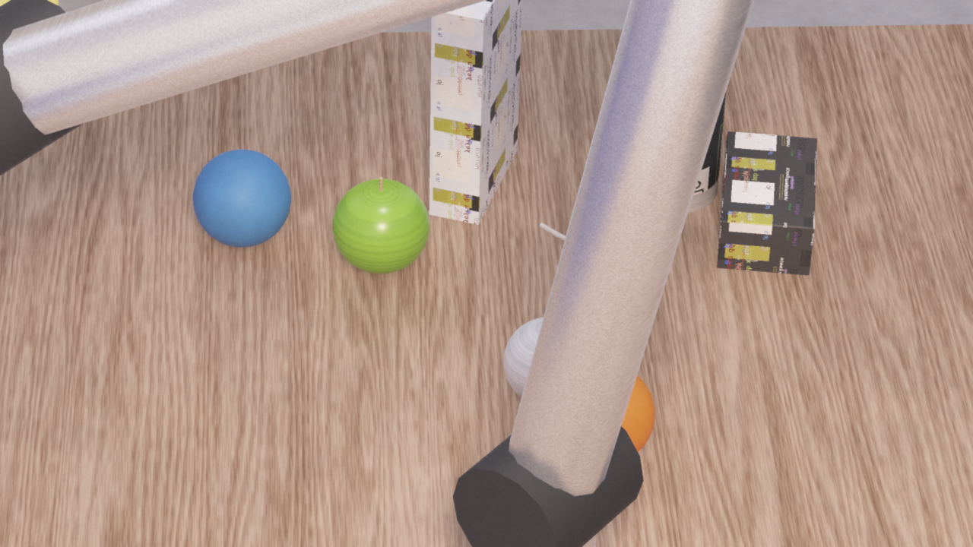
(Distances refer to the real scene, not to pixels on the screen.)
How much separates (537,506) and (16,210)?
1.919 feet

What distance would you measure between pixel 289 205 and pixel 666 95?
0.627m

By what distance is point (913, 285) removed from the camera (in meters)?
2.018

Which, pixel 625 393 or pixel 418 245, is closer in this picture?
pixel 625 393

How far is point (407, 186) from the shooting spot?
2006mm

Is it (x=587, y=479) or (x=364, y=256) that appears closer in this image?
(x=587, y=479)

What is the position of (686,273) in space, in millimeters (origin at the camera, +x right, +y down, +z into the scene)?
(136, 0, 2023)

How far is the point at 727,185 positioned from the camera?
2.033 m

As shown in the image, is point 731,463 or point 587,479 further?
point 731,463

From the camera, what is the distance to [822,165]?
2124 mm

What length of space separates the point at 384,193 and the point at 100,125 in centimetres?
26.7

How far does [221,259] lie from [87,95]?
1.778ft

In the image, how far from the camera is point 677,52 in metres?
1.413

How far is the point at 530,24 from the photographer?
3519 mm

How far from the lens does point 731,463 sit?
187.1 centimetres

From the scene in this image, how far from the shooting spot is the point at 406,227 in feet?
6.496

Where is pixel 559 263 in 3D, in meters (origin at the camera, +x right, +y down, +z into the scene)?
(0.038, -0.005, 1.553)
